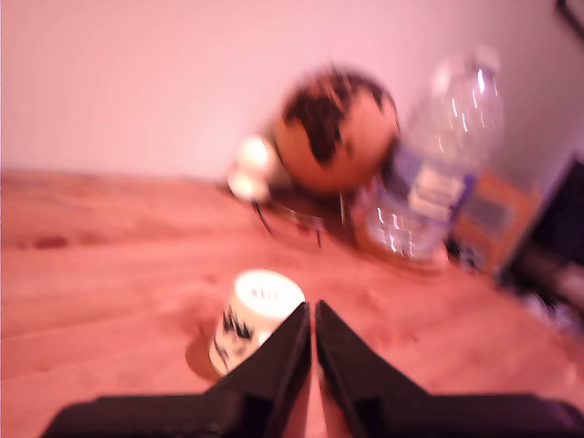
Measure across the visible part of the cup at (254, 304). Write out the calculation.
Real size: about 10.8 cm
Edges: (208, 353), (283, 275)
Size in pixels = sqrt((283 - 208)^2 + (353 - 275)^2) = 108 px
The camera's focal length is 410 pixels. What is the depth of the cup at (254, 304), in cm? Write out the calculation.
Distance = focal length * real size / size in pixels = 410 * 10.8 / 108 = 41.0 cm
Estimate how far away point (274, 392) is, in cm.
8.0
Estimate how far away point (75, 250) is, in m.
0.499
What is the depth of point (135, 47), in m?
0.648
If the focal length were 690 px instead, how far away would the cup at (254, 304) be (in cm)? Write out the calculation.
Distance = focal length * real size / size in pixels = 690 * 10.8 / 108 = 69.0 cm
